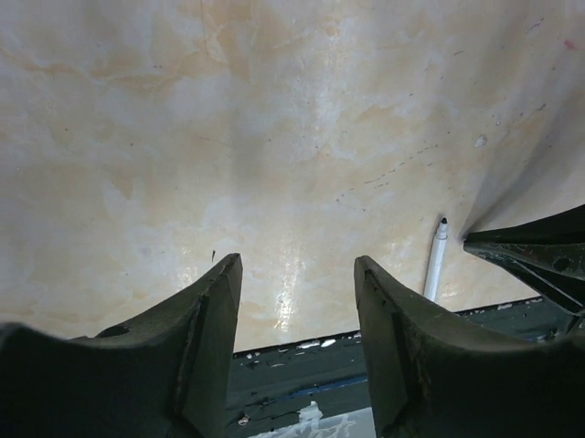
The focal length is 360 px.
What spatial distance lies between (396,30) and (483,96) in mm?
72

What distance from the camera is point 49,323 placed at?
0.197 m

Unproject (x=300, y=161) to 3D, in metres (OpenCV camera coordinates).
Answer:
(0.002, -0.030, 0.189)

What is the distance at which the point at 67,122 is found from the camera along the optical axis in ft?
0.476

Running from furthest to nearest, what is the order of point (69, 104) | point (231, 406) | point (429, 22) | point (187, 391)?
point (231, 406)
point (429, 22)
point (69, 104)
point (187, 391)

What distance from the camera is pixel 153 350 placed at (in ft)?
0.202

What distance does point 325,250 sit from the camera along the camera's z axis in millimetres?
231

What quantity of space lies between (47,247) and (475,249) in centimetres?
26.4

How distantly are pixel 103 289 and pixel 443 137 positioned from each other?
213 mm

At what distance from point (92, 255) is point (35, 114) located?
0.074 meters

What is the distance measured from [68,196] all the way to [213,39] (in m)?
0.096

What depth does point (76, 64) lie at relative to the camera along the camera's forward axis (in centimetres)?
13.5

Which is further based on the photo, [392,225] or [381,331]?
[392,225]

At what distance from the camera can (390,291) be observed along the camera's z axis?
4.03 inches

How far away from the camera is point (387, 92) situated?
18.2cm

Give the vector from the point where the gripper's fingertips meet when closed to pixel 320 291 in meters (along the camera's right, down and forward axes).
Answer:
(0.015, 0.032, 0.103)

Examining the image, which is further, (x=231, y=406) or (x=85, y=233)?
(x=231, y=406)

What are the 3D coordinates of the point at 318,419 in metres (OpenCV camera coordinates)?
(0.021, 0.195, 0.345)

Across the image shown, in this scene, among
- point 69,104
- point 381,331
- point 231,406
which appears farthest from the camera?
point 231,406

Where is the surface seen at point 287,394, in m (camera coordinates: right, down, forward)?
(-0.008, 0.152, 0.307)

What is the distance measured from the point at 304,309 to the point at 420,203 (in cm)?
11.0

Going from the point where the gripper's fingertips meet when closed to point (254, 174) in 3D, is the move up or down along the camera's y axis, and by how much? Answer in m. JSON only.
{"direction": "up", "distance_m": 0.042}

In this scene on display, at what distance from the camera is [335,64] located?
6.52 inches

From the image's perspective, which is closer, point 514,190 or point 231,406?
point 514,190

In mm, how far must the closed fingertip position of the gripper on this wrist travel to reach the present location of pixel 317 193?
65

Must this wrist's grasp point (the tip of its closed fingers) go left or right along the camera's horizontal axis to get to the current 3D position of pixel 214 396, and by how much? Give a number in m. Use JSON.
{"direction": "left", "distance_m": 0.025}

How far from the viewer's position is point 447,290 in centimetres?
30.2
